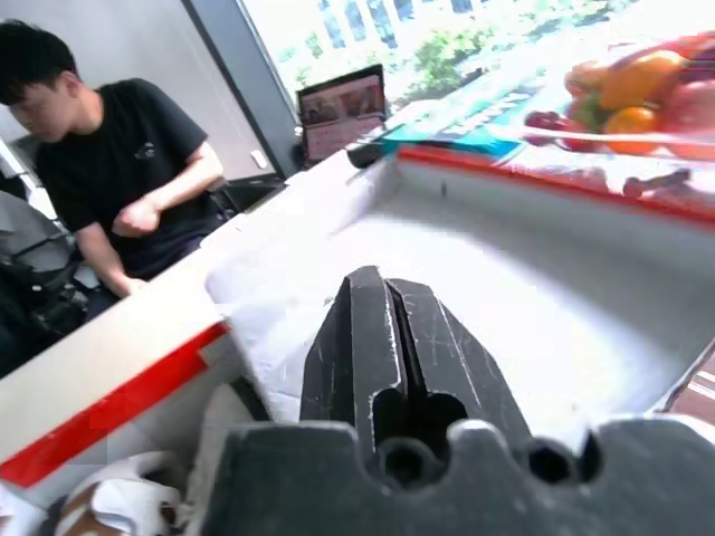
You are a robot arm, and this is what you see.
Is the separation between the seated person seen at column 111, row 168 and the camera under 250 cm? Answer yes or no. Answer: Yes
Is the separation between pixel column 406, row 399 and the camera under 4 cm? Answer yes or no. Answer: No
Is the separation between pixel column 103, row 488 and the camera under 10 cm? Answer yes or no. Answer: No
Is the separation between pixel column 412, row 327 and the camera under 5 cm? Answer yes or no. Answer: No
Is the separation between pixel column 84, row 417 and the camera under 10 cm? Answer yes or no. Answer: No
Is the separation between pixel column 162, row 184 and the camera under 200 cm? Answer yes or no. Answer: Yes
